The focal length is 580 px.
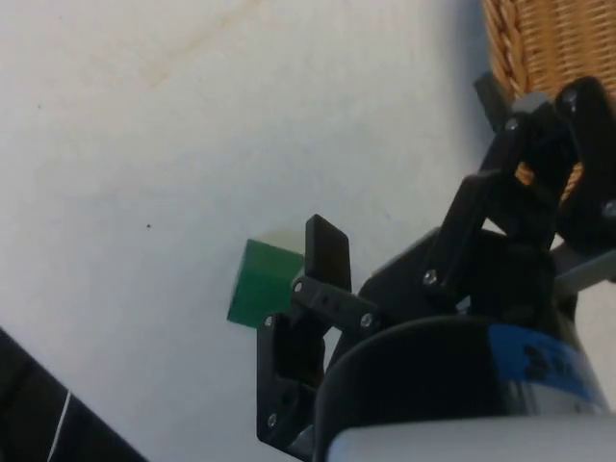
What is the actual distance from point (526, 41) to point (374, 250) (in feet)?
0.611

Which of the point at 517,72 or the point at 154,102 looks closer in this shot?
the point at 517,72

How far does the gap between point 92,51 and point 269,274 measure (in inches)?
7.78

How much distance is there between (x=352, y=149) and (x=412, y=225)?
8.0cm

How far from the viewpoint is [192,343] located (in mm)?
509

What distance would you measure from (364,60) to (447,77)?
0.198 feet

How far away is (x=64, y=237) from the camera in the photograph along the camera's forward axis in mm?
465

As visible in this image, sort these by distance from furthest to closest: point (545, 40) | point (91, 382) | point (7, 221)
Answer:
point (91, 382) → point (7, 221) → point (545, 40)

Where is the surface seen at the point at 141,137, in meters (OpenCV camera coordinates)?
(-0.124, -0.077, 0.432)

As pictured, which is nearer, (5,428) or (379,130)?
(379,130)

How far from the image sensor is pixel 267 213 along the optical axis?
459 millimetres

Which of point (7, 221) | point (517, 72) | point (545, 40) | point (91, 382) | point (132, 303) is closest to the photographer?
point (517, 72)

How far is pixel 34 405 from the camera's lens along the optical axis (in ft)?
4.890

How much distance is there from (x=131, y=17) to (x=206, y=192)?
0.132 m

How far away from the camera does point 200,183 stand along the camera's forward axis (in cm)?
44.8

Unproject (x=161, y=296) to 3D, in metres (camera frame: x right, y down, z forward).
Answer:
(-0.124, 0.046, 0.489)

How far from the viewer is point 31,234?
0.463 metres

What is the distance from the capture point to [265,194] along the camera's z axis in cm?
45.3

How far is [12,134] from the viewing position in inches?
16.91

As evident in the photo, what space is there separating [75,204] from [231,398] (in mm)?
219

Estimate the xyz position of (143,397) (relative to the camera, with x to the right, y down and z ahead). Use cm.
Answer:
(-15.1, 14.2, 53.4)

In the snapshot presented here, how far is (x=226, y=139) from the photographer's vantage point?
434mm
